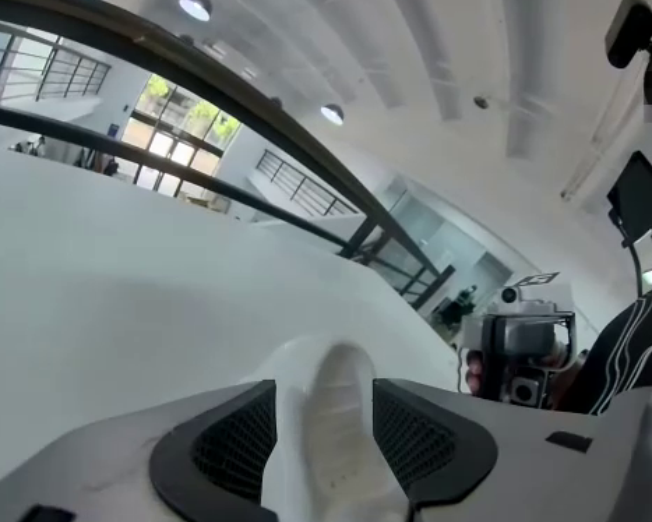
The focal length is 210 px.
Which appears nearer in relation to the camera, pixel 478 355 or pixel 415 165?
pixel 478 355

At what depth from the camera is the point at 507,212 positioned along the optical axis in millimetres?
3118

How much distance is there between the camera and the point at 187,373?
0.137 meters

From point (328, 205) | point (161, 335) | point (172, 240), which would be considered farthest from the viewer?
point (328, 205)

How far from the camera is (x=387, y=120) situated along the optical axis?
4.714m

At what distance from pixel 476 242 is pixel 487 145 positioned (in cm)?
259.1

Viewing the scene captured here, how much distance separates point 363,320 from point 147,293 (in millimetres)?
429

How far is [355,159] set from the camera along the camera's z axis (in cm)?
539.9

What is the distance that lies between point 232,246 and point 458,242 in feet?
20.600

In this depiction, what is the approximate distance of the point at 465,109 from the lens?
3247mm

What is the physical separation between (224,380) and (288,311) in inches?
6.50

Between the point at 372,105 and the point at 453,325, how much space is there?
647.3 centimetres

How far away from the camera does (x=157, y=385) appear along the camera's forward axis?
4.40 inches

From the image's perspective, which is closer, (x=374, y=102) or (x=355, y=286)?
(x=355, y=286)

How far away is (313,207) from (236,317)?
612.0cm

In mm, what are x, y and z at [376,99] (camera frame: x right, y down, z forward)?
(1280, -4178, 4749)

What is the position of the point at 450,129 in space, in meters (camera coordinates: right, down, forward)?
(2.642, -2.887, 3.846)

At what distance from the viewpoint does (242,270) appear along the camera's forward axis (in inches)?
12.72

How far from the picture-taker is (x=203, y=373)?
0.146 metres

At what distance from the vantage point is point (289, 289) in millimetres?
377

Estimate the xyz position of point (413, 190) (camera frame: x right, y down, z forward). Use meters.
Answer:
(2.485, -2.035, 5.694)

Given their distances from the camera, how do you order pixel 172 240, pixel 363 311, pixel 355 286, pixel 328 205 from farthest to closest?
pixel 328 205 → pixel 355 286 → pixel 363 311 → pixel 172 240
